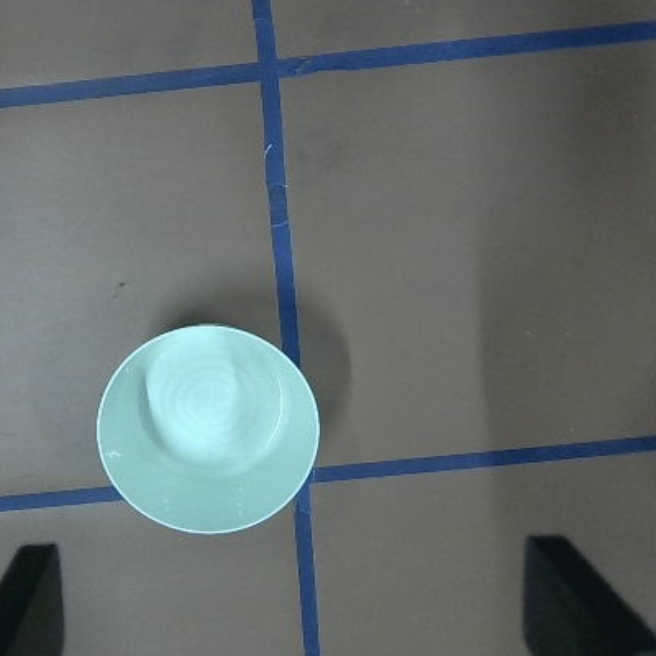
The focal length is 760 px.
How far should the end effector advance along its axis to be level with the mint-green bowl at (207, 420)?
around 0.288 metres
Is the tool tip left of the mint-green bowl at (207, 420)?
no
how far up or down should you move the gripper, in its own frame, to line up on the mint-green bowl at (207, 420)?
0.057 metres down
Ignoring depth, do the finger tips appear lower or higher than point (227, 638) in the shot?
higher
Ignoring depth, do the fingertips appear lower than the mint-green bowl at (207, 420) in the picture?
yes
